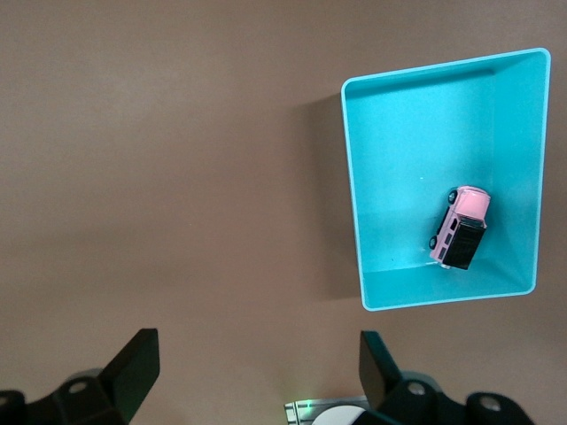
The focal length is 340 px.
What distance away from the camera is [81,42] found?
518 mm

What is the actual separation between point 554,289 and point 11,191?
3.137 feet

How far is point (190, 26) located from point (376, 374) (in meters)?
0.539

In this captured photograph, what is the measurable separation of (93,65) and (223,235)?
1.102ft

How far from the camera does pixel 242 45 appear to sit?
50.8 cm

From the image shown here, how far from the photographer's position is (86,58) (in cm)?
52.5

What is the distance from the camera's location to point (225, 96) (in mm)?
529

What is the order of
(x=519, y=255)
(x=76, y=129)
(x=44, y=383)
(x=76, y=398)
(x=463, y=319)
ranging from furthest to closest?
1. (x=44, y=383)
2. (x=463, y=319)
3. (x=76, y=129)
4. (x=519, y=255)
5. (x=76, y=398)

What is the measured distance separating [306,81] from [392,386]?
18.93 inches

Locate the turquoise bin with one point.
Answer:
[353, 174]

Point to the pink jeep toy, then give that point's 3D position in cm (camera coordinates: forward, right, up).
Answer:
[460,227], at (49.6, 25.4, -2.0)

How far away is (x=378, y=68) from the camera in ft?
1.664

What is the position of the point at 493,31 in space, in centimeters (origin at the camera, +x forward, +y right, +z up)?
(48.6, 29.8, 26.2)

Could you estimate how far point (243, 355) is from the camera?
2.161 feet

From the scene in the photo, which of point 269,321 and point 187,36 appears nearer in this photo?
point 187,36

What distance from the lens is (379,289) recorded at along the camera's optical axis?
543 millimetres

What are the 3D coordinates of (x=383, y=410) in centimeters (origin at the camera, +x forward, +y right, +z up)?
(9.5, 2.7, -5.5)

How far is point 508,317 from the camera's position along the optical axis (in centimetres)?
60.6

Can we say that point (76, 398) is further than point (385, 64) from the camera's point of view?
No
